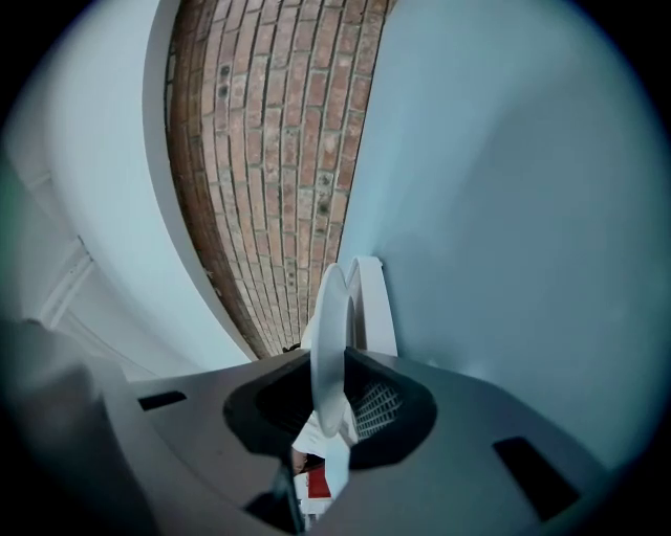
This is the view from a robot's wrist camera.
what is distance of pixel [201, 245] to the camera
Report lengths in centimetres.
62.7 centimetres
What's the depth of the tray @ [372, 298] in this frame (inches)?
5.9 inches
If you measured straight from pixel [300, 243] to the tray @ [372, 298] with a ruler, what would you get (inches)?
21.1 inches
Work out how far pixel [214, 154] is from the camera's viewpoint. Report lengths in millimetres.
385 millimetres
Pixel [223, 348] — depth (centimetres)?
116.7 centimetres
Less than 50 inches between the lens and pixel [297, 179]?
yes
